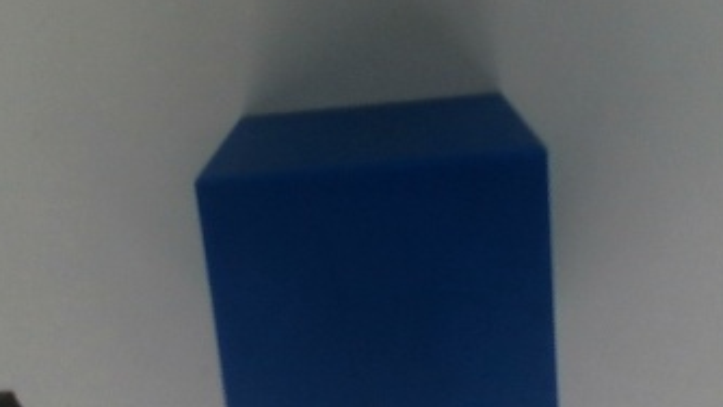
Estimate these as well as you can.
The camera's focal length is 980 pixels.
For the point at column 715, row 29 versus the blue cube at column 382, row 306, closer to the camera is the blue cube at column 382, row 306.
The distance from the camera to the point at column 349, row 109 is 0.179 m.
The blue cube at column 382, row 306 and the point at column 1, row 5 are 0.095 m apart.
Along the camera's viewing axis, the point at column 150, row 325 is 0.198 m out.
The point at column 176, row 109 has a depth from the camera of 0.187 m.
The 3D distance between the point at column 715, row 29 and the point at column 176, row 109 comes to 0.101 m.
The estimated depth of the point at column 14, row 221 from the camera is 0.193 m.
Looking through the camera, the point at column 1, row 5 is about 0.181 m away.
